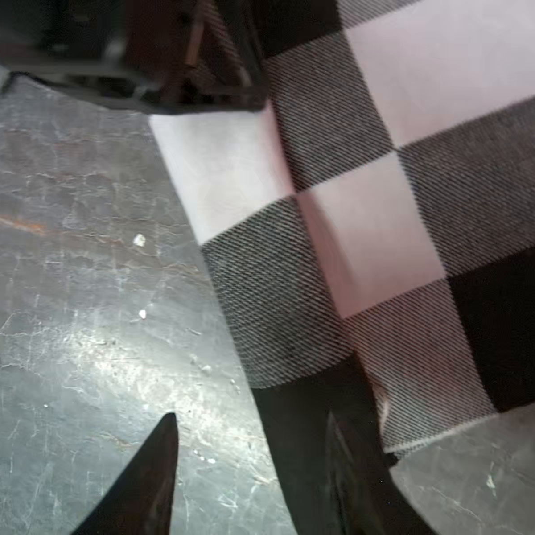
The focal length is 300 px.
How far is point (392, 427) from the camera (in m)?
0.179
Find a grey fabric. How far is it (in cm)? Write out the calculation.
Pixel: (285, 326)
Edge pixels: (245, 221), (304, 376)
Span in pixels = √((304 − 245)² + (376 − 221)²) = 166 px
Physical span ≈ 8.1 cm
Distance = focal length × physical span / span in pixels = 300 × 8.1 / 166 = 14.6 cm
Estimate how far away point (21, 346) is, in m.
0.196
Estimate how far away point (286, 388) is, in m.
0.157
